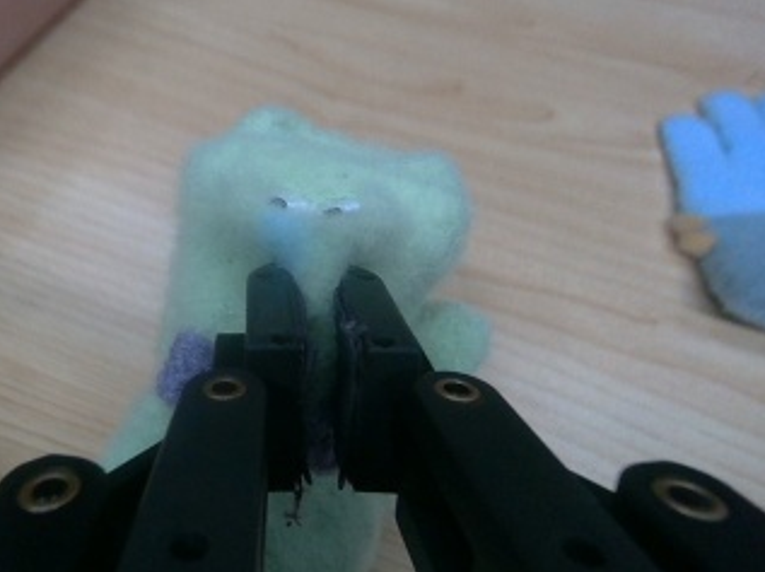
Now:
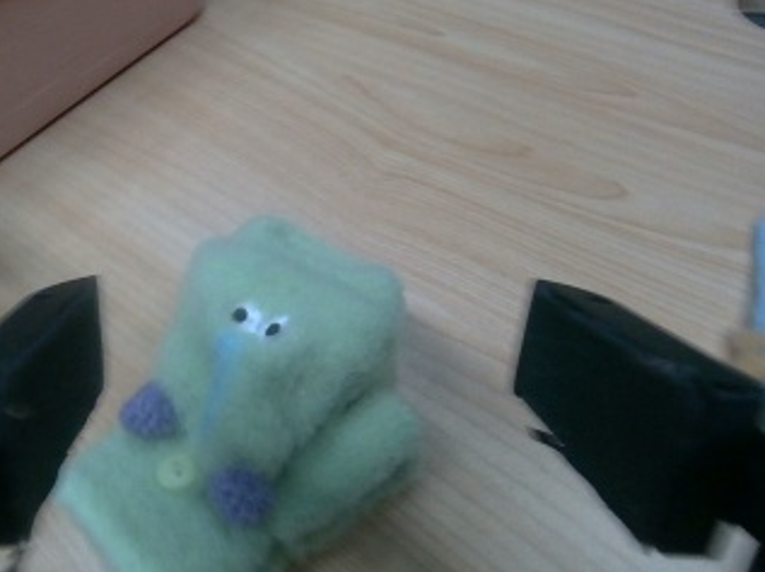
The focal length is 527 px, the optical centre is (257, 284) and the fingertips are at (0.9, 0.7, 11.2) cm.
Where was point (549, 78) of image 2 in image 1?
[458, 16]
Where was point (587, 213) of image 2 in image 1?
[528, 136]
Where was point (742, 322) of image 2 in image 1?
[672, 209]
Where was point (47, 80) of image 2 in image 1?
out of view
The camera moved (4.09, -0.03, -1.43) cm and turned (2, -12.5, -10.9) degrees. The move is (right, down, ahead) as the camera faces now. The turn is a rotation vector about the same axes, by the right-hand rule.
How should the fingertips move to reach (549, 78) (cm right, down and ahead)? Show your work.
In image 1: (458, 16)
Lens distortion: small
Without the rotation = (458, 16) rotated by (-2, 12.5, 10.9) degrees = (652, 65)
Shift in x = 652 - 549 = 103 px
Pixels from centre = 652 - 257 = 395 px
Depth = (focal length · move right - pixels from centre · move ahead) / shift = (527 · 4.09 - 395 · (-1.43)) / 103 = (2155.43 - (-564.85)) / 103 = 2720.28 / 103 = 26.4 cm
Right of the camera ≈ 14.8 cm
Down from the camera ≈ -10.4 cm
From the fingertips = (right, down, depth) - fingertips = (14.8, -10.4, 26.4) - (0.9, 0.7, 11.2) = (13.9, -11.1, 15.2) cm
If I closed now, would that point be between the fingertips? no
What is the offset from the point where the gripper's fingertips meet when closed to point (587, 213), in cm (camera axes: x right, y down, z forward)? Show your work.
In image 1: (528, 136)
Lens distortion: small
Without the rotation = (528, 136) rotated by (-2, 12.5, 10.9) degrees = (718, 207)
Shift in x = 718 - 587 = 131 px
Pixels from centre = 718 - 257 = 461 px
Depth = (focal length · move right - pixels from centre · move ahead) / shift = (527 · 4.09 - 461 · (-1.43)) / 131 = (2155.43 - (-659.23)) / 131 = 2814.66 / 131 = 21.5 cm
Right of the camera = (x - centre x) · depth / focal length = (587 - 257) · 21.5 / 527 = 13.5 cm
Down from the camera = (y - centre y) · depth / focal length = (213 - 284) · 21.5 / 527 = -2.9 cm
From the fingertips = (right, down, depth) - fingertips = (13.5, -2.9, 21.5) - (0.9, 0.7, 11.2) = (12.6, -3.6, 10.3) cm
If I closed now, would that point be between the fingertips? no
